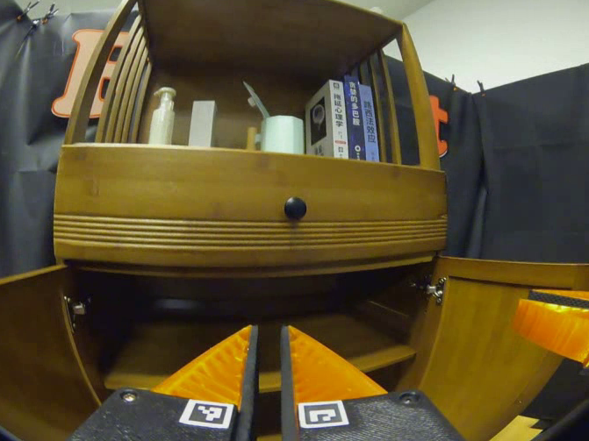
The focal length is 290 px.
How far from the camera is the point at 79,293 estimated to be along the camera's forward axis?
0.249 metres

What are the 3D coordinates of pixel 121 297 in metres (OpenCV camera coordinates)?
(-0.327, 0.177, 0.449)

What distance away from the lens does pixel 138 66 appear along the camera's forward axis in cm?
44.0

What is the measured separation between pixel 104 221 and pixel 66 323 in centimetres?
14.1

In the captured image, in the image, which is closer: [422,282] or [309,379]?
[309,379]

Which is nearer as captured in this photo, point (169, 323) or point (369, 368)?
point (369, 368)

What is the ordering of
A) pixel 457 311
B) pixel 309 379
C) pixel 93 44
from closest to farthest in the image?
pixel 309 379 → pixel 457 311 → pixel 93 44

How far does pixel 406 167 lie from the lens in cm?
33.5

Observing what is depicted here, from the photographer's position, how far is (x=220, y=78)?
0.585m

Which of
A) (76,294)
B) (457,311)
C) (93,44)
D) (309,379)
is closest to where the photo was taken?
(309,379)

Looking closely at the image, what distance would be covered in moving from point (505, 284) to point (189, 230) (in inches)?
14.87

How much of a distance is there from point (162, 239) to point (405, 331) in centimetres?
44.3

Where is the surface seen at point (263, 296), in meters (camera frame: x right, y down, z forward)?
(-0.073, 0.214, 0.664)

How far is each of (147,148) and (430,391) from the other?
57.3cm

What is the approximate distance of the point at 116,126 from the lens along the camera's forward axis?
397 millimetres

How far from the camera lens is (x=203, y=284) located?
0.612m

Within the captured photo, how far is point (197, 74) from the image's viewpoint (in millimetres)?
564

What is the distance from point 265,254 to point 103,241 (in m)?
0.165

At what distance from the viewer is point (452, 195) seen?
0.774 m

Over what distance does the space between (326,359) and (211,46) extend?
2.180ft

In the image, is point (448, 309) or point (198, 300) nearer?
point (448, 309)

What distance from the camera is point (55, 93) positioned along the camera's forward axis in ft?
1.467

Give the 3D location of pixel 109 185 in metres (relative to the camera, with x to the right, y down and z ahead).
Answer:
(-0.178, -0.035, 0.227)
